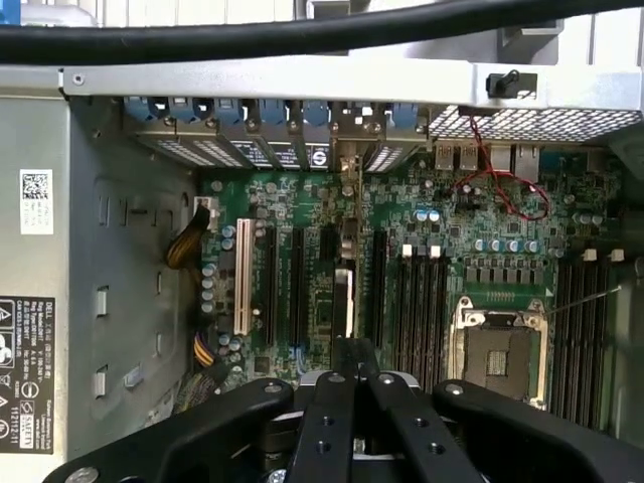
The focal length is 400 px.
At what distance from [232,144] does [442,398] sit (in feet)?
0.551

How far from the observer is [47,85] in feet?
0.492

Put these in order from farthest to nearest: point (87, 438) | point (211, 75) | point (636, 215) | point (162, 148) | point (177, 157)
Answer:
point (636, 215), point (177, 157), point (162, 148), point (87, 438), point (211, 75)

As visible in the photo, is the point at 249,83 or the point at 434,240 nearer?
the point at 249,83

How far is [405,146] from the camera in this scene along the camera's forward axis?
0.205 m

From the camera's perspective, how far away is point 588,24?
319mm

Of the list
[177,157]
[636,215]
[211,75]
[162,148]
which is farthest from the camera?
[636,215]

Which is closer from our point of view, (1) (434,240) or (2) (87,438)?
(2) (87,438)

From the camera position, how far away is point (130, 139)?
202 millimetres

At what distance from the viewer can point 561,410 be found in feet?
1.001

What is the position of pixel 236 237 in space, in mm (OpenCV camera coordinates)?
(-64, -6, 300)

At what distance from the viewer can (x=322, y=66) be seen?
0.489 feet

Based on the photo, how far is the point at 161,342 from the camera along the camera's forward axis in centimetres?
25.5

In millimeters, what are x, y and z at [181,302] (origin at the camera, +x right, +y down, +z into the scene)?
(-101, 41, 287)

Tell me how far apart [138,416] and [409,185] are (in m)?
0.237

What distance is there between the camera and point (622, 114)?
18.2cm

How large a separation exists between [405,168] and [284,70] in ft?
0.564

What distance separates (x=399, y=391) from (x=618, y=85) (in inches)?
5.66

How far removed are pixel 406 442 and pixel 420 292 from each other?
23.0 cm

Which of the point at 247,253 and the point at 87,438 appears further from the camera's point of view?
the point at 247,253

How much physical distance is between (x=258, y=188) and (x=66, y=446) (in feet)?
0.652

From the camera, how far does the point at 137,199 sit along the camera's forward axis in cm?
21.5

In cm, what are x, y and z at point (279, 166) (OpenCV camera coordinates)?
(-3.1, -5.8, 29.1)
